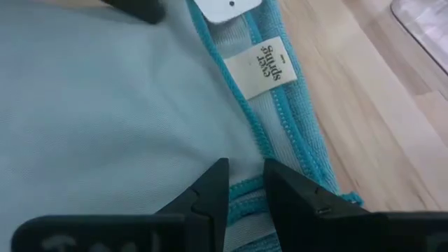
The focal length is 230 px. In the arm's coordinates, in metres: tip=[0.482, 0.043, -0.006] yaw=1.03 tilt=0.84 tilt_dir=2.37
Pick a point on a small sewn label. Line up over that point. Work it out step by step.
Small sewn label: at (264, 67)
Spot straight below the gripper: (245, 167)
Offset right in the image ~ 0.009 m
Offset up in the image ~ 0.052 m
Image right, in the arm's axes = (cos(yaw), sin(yaw)) = (cos(1.03), sin(1.03)) = (0.515, 0.857)
Image up, in the arm's axes = (-sin(yaw), cos(yaw)) = (-0.857, 0.515)
Move = offset right * image right + offset up * image up = 0.009 * (0.515, 0.857) + 0.052 * (-0.857, 0.515) = (-0.040, 0.034) m
Goal = tip + move = (0.482, 0.043) + (-0.040, 0.034) = (0.442, 0.077) m
Length of the move = sqrt((-0.040)**2 + 0.034**2) = 0.052 m
Lined up before moving (within 0.02 m)? 0.052 >= 0.02, so no
